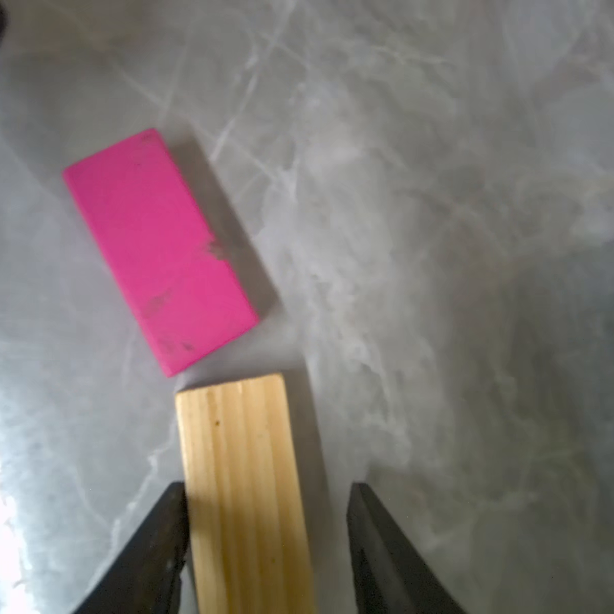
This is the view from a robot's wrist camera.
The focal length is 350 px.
> What translation of the gripper, in its own frame, lands the fingertips on the wood block @ [250, 551]?
0.5 cm left, 0.2 cm down, 1.1 cm back
> What's the planar correction from the current tool axis to the pink block @ [175, 278]?
2.6 cm left, 5.3 cm up
> Ignoring left-right and up-down, how far ahead of the fingers along the gripper's pointing direction is the pink block @ [175, 278]?
2.3 cm
